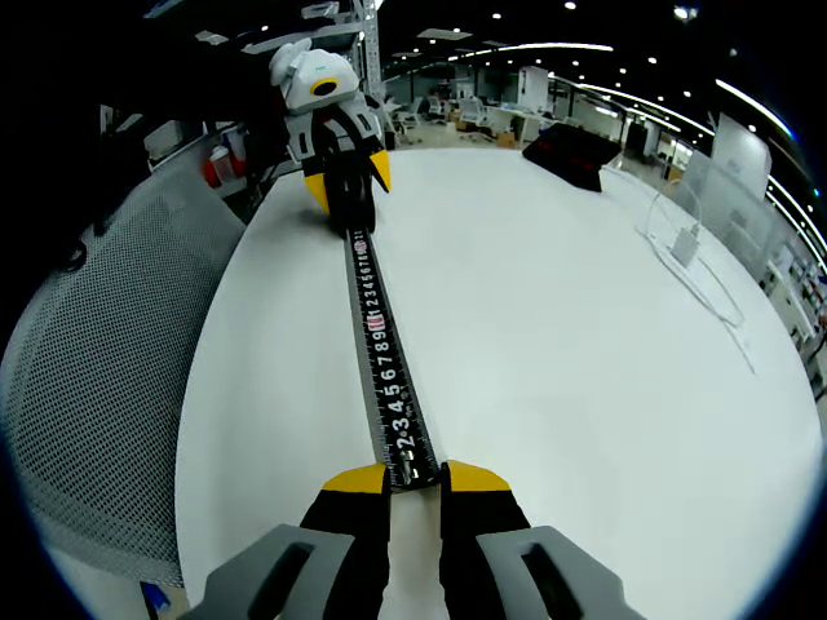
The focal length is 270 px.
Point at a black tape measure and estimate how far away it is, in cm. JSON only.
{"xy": [392, 403], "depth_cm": 14.0}
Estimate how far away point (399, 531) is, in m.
0.104
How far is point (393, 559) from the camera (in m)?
0.094
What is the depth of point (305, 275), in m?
0.230
